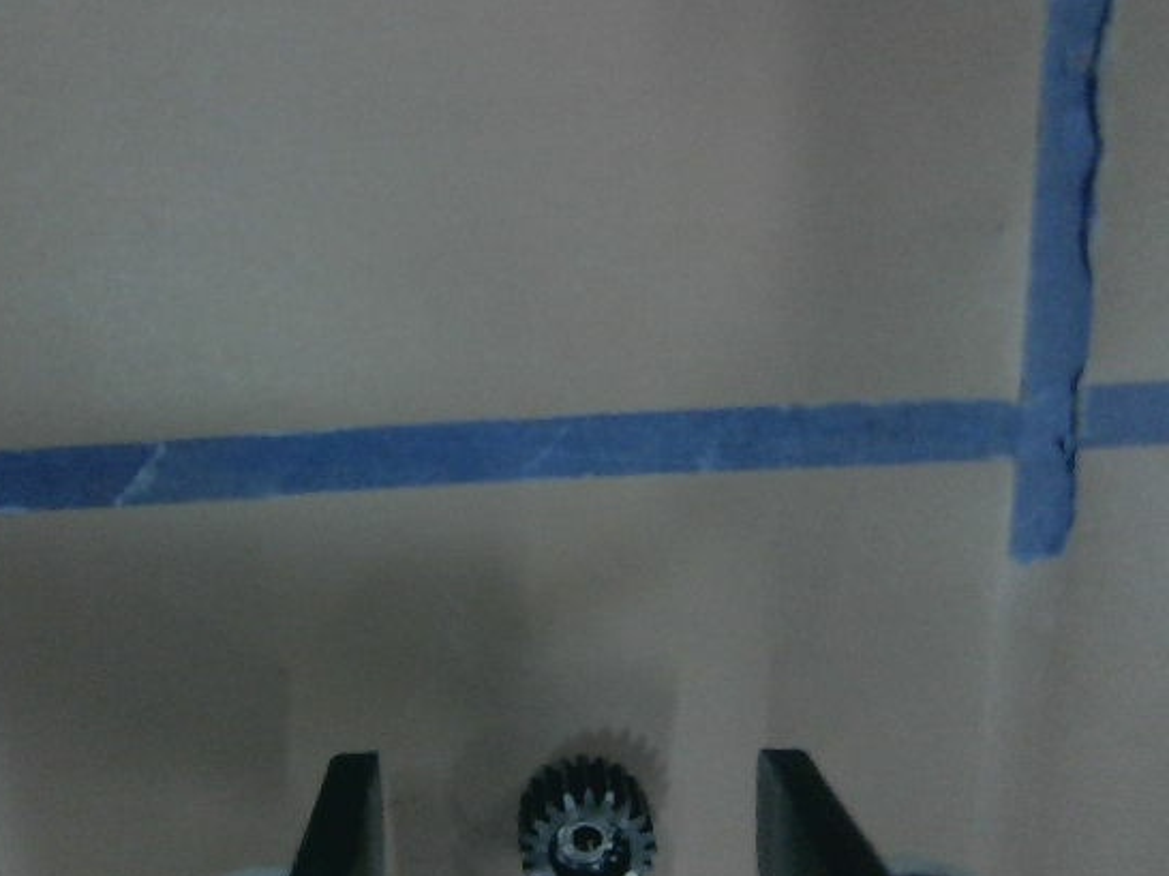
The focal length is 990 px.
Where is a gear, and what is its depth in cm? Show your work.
Location: (585, 832)
Endpoints: (522, 841), (651, 823)
Apparent size = sqrt((651 - 522)^2 + (841 - 823)^2) = 130 px
Physical size ≈ 2.2 cm
Distance = focal length * physical size / apparent size = 990 * 2.2 / 130 = 16.8 cm
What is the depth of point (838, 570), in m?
0.16
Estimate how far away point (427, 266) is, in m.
0.15
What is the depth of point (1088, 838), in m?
0.17
